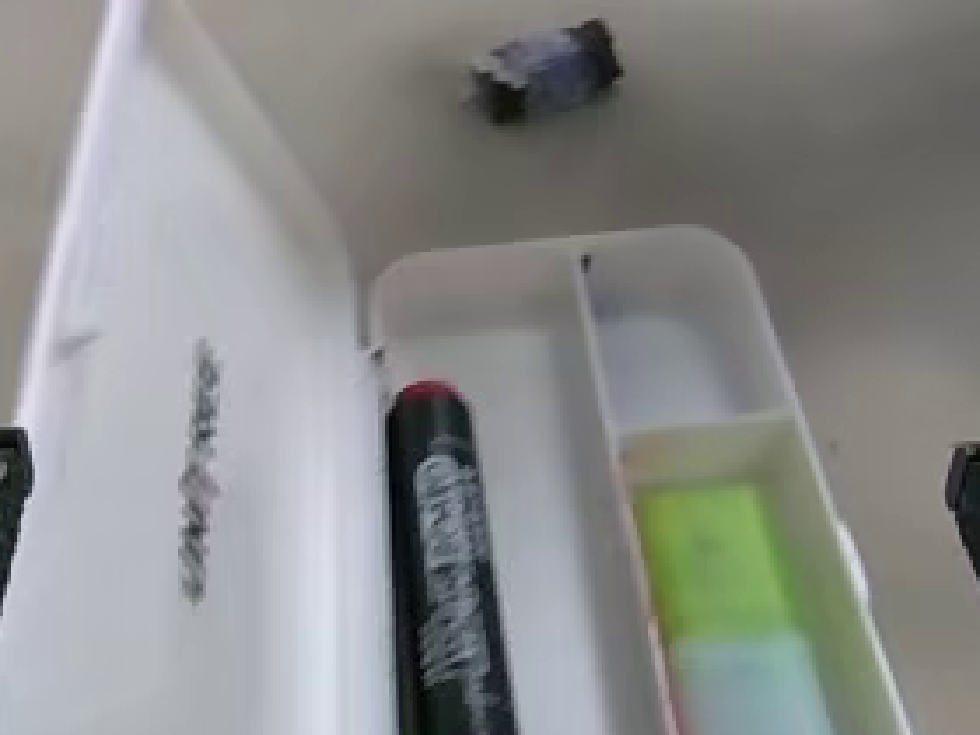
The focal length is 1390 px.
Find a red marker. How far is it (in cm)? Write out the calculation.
Pixel: (446, 582)
Opposite edges: (414, 697), (508, 686)
Span in pixels = √((508 - 414)² + (697 - 686)²) = 95 px
True span ≈ 1.6 cm
Distance = focal length · true span / span in pixels = 1390 · 1.6 / 95 = 23.4 cm
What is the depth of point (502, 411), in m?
0.286
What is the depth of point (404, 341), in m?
0.301
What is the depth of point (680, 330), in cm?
30.2
